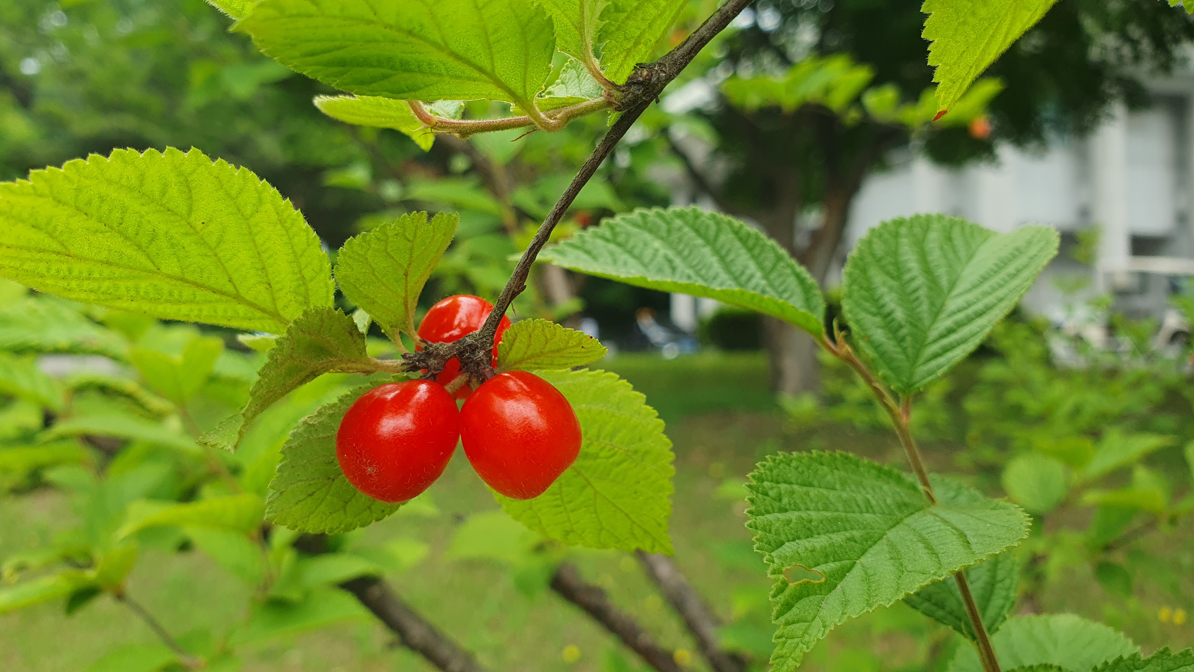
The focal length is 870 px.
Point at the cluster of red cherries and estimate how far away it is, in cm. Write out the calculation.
Location: (433, 422)
Endpoints: (336, 437), (574, 413)
Apparent size = sqrt((574 - 336)**2 + (437 - 413)**2) = 239 px
Physical size ~ 2.4 cm
Depth = focal length * physical size / apparent size = 870 * 2.4 / 239 = 8.7 cm
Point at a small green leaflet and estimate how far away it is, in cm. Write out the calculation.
Location: (696, 261)
Endpoints: (546, 249), (818, 289)
Apparent size = sqrt((818 - 546)**2 + (289 - 249)**2) = 275 px
Physical size ~ 3.9 cm
Depth = focal length * physical size / apparent size = 870 * 3.9 / 275 = 12.3 cm
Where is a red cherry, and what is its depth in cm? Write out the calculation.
Location: (519, 433)
Endpoints: (496, 376), (542, 493)
Apparent size = sqrt((542 - 496)**2 + (493 - 376)**2) = 126 px
Physical size ~ 1.2 cm
Depth = focal length * physical size / apparent size = 870 * 1.2 / 126 = 8.3 cm
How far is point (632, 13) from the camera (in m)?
0.085
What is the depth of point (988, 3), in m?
0.080
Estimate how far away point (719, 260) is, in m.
0.124
